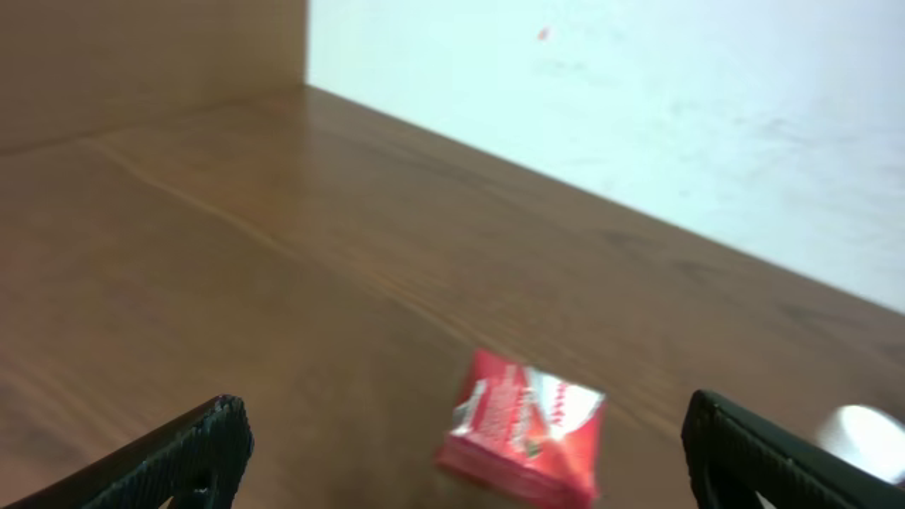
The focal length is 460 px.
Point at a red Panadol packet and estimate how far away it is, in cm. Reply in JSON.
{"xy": [523, 436], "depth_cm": 25.0}
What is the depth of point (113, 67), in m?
0.473
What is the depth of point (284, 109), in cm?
62.9
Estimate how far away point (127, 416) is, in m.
0.249
